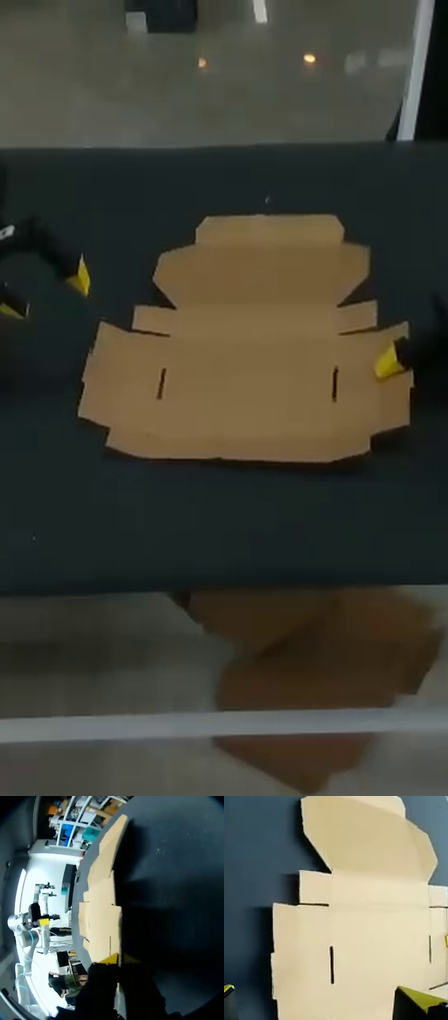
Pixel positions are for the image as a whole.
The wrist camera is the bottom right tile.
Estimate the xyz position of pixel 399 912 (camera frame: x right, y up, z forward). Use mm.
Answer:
(92, -7, 322)

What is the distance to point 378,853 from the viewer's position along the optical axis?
1.059 ft

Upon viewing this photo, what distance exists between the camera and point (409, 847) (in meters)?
0.375

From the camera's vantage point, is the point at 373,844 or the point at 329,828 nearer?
the point at 329,828

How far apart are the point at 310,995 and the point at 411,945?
17.5 centimetres

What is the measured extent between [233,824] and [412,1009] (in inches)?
9.29

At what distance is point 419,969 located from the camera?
33.5 cm

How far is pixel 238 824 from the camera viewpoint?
223mm

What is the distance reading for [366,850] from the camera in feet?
1.020

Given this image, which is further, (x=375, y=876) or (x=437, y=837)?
(x=437, y=837)

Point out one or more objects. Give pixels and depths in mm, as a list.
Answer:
- flat box (363, 930): 281 mm

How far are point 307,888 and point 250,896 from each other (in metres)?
0.061

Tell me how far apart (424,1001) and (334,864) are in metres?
0.212

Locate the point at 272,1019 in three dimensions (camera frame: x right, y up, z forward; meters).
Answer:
(-0.063, -0.114, 0.208)

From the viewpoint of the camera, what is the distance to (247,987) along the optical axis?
200 mm

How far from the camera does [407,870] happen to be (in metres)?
0.350

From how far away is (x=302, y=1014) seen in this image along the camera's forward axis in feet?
0.727

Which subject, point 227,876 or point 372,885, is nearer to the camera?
point 227,876
